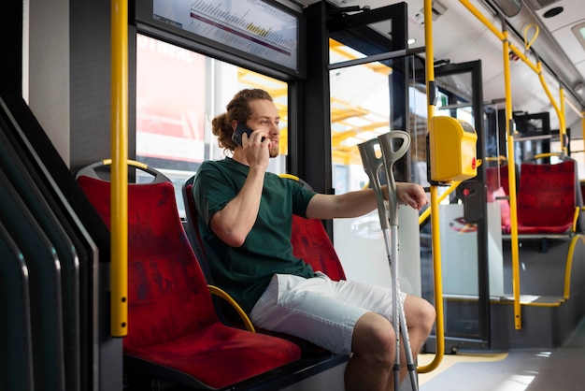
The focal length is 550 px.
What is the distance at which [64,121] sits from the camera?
2174 mm

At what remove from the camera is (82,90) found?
2.27m

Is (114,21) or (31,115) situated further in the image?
(31,115)

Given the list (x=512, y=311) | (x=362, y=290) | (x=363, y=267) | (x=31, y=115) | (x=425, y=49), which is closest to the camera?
(x=31, y=115)

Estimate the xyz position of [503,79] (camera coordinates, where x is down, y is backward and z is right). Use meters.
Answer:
(-1.30, -6.14, 2.36)

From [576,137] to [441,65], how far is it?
7095 mm

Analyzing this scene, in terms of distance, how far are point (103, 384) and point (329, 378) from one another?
0.94 meters

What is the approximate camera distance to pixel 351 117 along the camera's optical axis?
3.83 m

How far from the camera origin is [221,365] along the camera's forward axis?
1.62m

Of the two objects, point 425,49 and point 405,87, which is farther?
point 405,87

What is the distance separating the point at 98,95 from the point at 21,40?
0.48 meters

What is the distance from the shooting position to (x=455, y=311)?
4316 mm

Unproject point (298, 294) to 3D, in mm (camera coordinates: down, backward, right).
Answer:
(363, -2016, 22)

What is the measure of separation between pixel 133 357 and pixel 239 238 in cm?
53

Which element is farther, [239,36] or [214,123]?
[239,36]

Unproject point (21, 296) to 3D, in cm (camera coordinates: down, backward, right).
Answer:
(23, -124, -61)

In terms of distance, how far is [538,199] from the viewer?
18.5 feet

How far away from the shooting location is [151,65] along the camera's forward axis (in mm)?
3275

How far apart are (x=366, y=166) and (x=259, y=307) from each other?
2.21ft

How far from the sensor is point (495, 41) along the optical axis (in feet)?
17.4

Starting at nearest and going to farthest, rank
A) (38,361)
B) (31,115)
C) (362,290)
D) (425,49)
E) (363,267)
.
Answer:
(38,361) < (31,115) < (362,290) < (425,49) < (363,267)

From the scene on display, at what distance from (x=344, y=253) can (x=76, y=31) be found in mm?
2154

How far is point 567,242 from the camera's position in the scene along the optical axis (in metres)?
4.90
